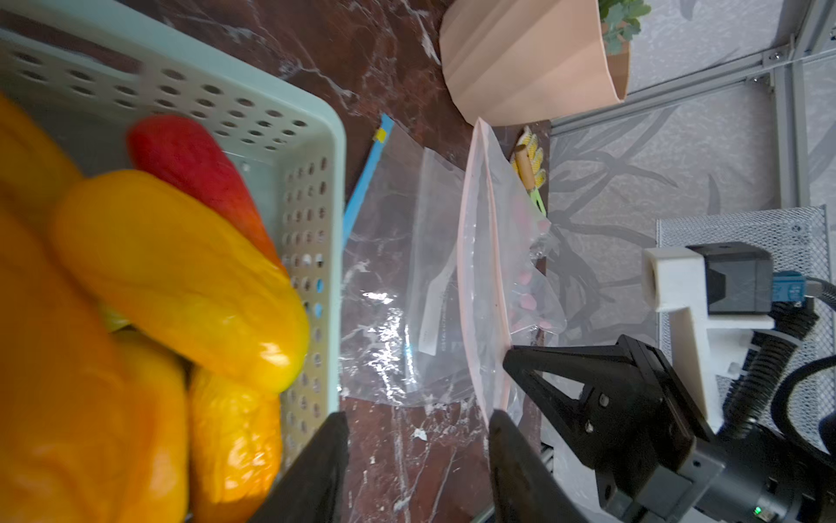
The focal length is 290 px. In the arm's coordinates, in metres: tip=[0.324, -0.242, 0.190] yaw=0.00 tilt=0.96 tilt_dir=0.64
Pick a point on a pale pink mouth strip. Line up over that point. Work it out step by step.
Pale pink mouth strip: pixel (464, 276)
Spot straight below the gripper: (291, 369)
Error right in the image ≈ 0.112 m
Error up in the image ≈ 0.044 m
Image right, in the arm's axes = (cos(yaw), sin(yaw)) = (cos(0.00), sin(0.00)) = (1.000, 0.000)
Image up, in the arm's axes = (-sin(yaw), cos(yaw)) = (0.000, 1.000)
Move = error right × image right + error up × image up = 0.112 × (1.000, 0.000) + 0.044 × (0.000, 1.000) = (0.112, 0.044) m
Target = tip + move = (0.324, -0.242) + (0.112, 0.044) = (0.436, -0.198) m
Length of the move = √(0.112² + 0.044²) = 0.120 m
Lined up to begin with (within 0.02 m)? 0.120 ≥ 0.02, so no
